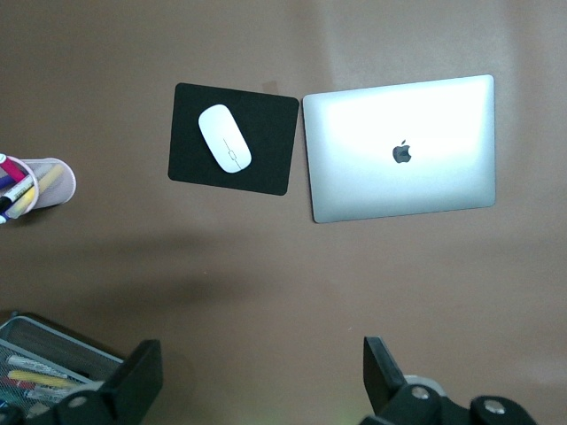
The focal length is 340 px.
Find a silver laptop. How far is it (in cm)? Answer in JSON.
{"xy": [402, 150], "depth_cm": 55.9}
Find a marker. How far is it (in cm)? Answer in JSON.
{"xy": [6, 164], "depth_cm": 49.6}
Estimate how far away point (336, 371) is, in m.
0.632
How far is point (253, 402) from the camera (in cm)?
65.0
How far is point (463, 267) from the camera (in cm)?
59.2
